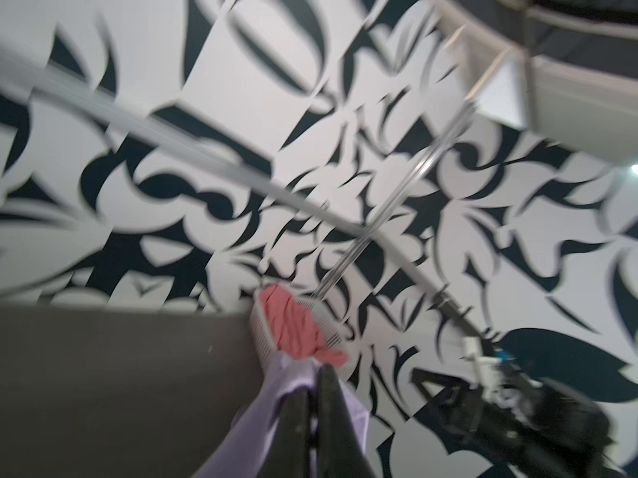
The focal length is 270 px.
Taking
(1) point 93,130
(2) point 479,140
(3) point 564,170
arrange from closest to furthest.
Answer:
(1) point 93,130 → (3) point 564,170 → (2) point 479,140

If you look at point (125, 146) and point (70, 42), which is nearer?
point (70, 42)

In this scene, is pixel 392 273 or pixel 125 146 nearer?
pixel 125 146

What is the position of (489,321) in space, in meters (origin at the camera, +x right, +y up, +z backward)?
(0.435, -0.197, -0.707)

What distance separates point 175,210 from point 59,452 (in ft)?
1.356

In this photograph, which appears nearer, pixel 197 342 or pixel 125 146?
pixel 125 146

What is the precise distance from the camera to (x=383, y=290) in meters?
0.912

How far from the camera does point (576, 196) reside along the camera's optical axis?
64.5 centimetres

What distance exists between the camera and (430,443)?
73.8cm

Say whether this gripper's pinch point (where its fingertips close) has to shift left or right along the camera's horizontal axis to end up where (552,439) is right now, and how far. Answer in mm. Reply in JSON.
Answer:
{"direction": "right", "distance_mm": 298}

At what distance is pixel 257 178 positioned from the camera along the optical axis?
0.631 meters

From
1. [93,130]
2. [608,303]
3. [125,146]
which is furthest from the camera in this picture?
[608,303]

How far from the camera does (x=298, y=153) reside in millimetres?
658

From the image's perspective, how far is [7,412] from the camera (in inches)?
15.45

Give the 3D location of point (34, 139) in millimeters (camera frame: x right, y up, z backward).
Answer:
(-455, 149, -406)

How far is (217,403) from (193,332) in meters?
0.183

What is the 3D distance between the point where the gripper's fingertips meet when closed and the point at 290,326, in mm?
776

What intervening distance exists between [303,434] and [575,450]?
18.31 inches

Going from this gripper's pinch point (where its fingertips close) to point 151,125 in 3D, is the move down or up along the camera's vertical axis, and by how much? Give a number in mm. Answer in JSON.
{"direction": "up", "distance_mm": 237}

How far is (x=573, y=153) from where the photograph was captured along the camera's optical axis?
66.4cm

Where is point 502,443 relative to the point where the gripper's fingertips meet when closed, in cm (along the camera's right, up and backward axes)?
(24.9, -21.0, -28.1)

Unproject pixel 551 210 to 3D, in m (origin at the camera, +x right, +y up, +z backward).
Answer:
(0.566, 0.067, -0.669)

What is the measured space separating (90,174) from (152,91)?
18.6cm

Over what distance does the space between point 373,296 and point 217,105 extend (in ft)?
2.350

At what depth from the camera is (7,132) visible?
38.7 centimetres

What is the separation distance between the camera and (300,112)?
59.3 cm

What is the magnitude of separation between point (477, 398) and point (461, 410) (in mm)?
31
